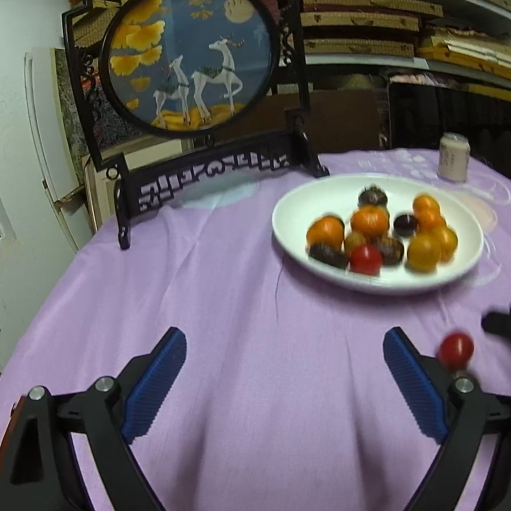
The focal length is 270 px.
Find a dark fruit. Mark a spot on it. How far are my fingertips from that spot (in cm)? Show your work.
Where the fingertips would meet: at (283, 325), depth ≈ 13.1 cm
Dark fruit: at (318, 250), depth ≈ 23.6 cm
Ahead = object depth − fingertip depth = 23.6 − 13.1 = 10.5 cm
Right of the fingertips ≈ 3.1 cm
Down from the fingertips ≈ -3.8 cm
Straight-line distance = √(ahead² + right² + down²) = √(10.5² + 3.1² + (-3.8)²) = 11.6 cm
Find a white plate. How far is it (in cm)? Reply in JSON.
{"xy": [331, 195], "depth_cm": 38.9}
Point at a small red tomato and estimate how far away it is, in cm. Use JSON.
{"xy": [365, 260], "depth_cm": 24.0}
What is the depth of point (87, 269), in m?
0.334
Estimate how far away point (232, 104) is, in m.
0.409
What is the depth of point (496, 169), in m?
1.019
